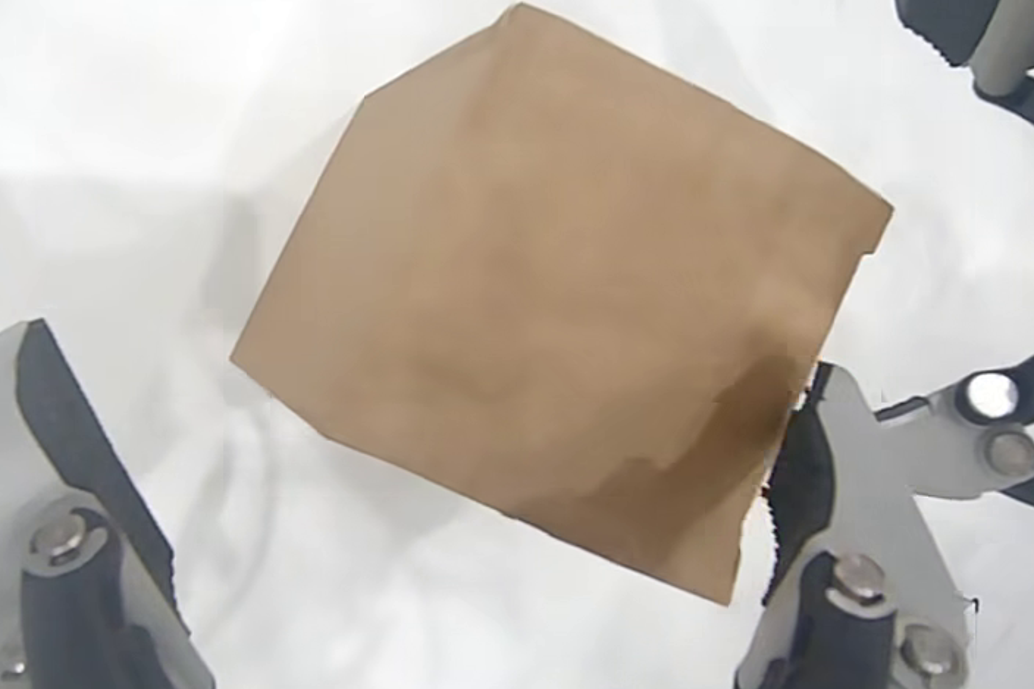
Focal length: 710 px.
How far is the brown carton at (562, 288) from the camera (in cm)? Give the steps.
Real size ≈ 7.6 cm
Edges: (471, 498), (659, 68)
Size in pixels = √((659 - 471)² + (498 - 68)²) = 469 px
Distance = focal length × real size / size in pixels = 710 × 7.6 / 469 = 11.5 cm
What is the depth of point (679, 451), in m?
0.117
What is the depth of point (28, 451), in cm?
8.6
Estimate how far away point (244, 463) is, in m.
0.180
